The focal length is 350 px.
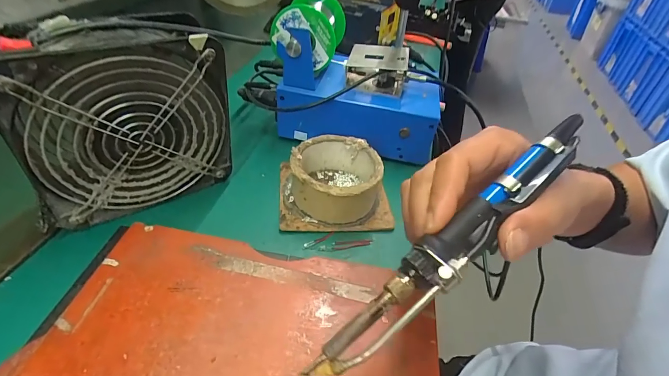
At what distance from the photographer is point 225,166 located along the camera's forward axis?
353 millimetres

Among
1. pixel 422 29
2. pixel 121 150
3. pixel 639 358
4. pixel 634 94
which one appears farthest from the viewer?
pixel 634 94

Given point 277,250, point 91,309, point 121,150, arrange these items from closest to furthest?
point 91,309, point 121,150, point 277,250

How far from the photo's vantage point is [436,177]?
0.631ft

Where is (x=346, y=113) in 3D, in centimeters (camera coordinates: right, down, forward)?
(1.3, -8.1, 38.5)

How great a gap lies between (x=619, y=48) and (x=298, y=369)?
9.419 ft

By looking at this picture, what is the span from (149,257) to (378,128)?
256mm

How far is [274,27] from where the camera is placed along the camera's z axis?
362 millimetres

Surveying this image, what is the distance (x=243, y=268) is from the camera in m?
0.248

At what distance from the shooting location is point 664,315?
0.182 metres

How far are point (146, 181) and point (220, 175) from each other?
6.9 cm

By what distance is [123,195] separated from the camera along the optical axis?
0.298 m

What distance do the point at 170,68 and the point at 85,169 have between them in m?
0.101

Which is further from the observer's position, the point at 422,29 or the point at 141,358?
the point at 422,29

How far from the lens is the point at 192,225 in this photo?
1.130 feet

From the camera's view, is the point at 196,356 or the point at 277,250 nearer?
the point at 196,356

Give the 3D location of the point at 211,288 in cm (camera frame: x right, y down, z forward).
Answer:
(-8.2, 6.7, 23.5)

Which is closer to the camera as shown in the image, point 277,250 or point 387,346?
point 387,346

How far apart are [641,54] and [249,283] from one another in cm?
262.0

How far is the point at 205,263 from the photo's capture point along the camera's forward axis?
249 mm

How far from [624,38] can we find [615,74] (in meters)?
0.215

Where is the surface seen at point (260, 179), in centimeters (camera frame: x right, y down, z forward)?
(-7.9, -0.9, 37.6)

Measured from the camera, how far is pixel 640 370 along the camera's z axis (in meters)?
0.180
